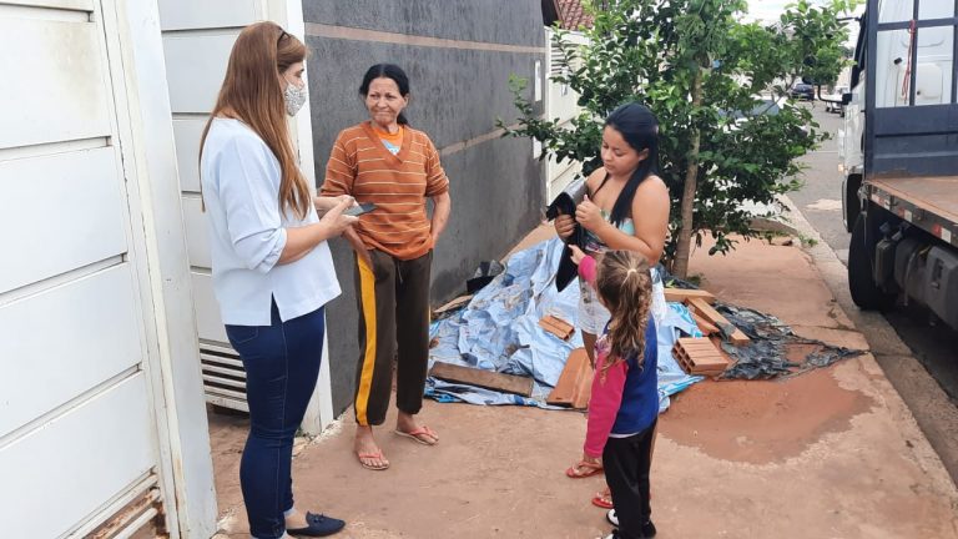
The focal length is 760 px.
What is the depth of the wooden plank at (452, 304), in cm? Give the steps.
Edges: (432, 314), (473, 295)
Physical size ≈ 33.9 cm
Size in the image = √((473 − 432)² + (314 − 295)²) = 45 px
Depth = focal length × physical size ÷ size in the image = 760 × 33.9 ÷ 45 = 572.5 cm
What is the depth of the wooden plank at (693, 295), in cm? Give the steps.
Edges: (664, 295), (715, 297)
Physical size ≈ 38.0 cm
Size in the image = √((715 − 664)² + (297 − 295)²) = 51 px
Depth = focal length × physical size ÷ size in the image = 760 × 38.0 ÷ 51 = 566.3 cm
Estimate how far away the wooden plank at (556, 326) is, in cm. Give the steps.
Edges: (540, 318), (571, 335)
Physical size ≈ 23.3 cm
Size in the image = √((571 − 540)² + (335 − 318)²) = 35 px
Depth = focal length × physical size ÷ size in the image = 760 × 23.3 ÷ 35 = 505.9 cm
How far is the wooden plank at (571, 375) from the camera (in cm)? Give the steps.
Edges: (583, 348), (564, 407)
Physical size ≈ 36.1 cm
Size in the image = √((583 − 564)² + (407 − 348)²) = 62 px
Depth = focal length × physical size ÷ size in the image = 760 × 36.1 ÷ 62 = 442.5 cm
